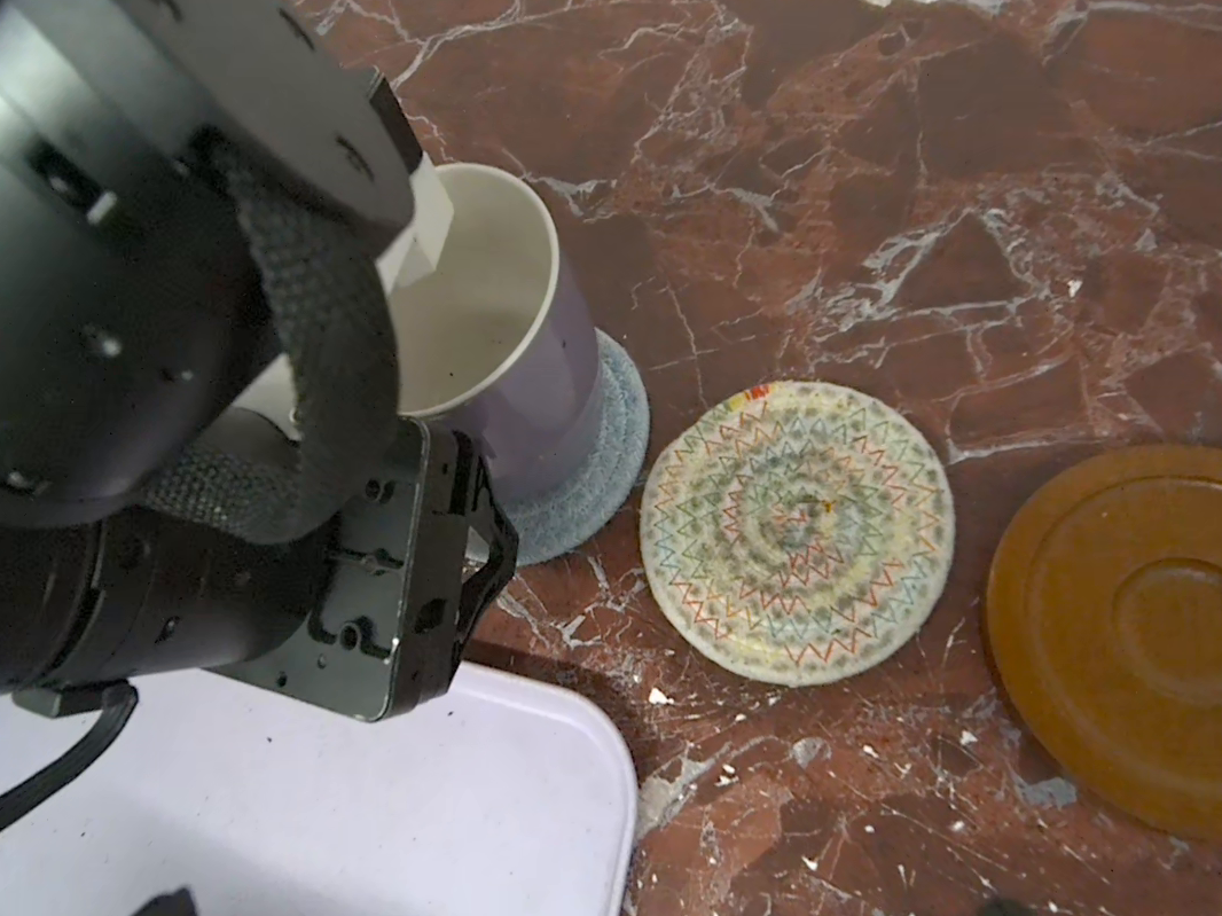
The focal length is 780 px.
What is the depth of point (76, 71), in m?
0.068
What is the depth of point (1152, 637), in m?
0.233
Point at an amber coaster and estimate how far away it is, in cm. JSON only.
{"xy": [1207, 631], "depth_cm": 23.0}
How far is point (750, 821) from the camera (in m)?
0.253
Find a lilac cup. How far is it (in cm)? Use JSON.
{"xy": [526, 344], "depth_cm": 22.6}
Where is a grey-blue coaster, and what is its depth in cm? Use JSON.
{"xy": [557, 521], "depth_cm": 30.0}
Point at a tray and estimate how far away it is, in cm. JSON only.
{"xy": [405, 860], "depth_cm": 27.6}
